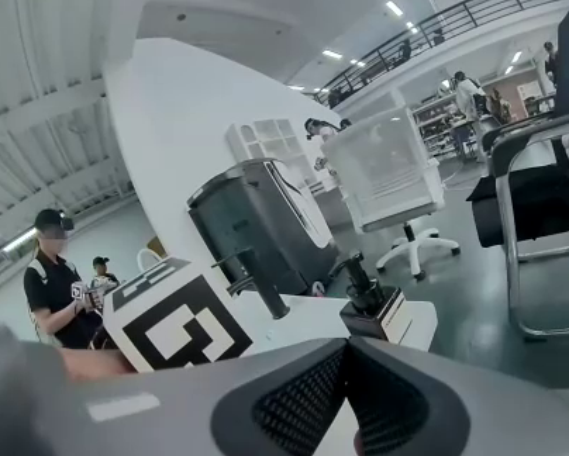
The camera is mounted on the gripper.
Input: Find the distance between pixel <221, 68> and the camera. A rough figure will do.
Output: 9 ft.
Input: Depth of pixel <458, 306> from the viewer? A rough figure will do.
Output: 2 ft.
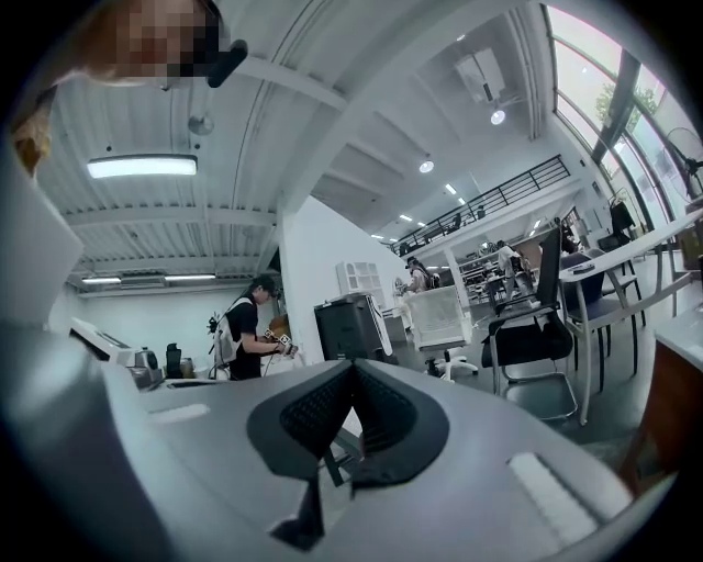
Input: Find the distance between pixel <317, 229> and the camera. A rough figure will do.
Output: 11 ft.
Input: Depth of pixel <356, 213> from the viewer? A rough figure will do.
Output: 24 ft.
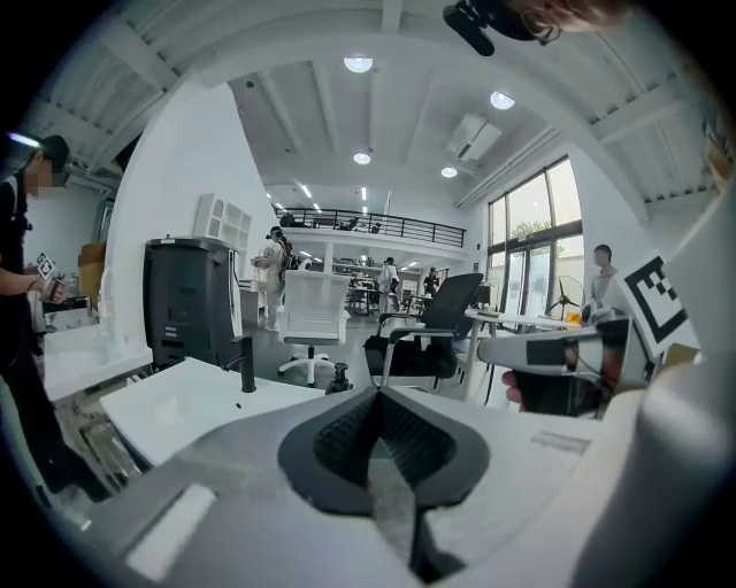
Input: Find the distance between pixel <358, 223> and the camera. A rough figure will do.
Output: 20 ft.
Input: Depth of pixel <257, 231> from the viewer? A rough figure will do.
Output: 10 ft.
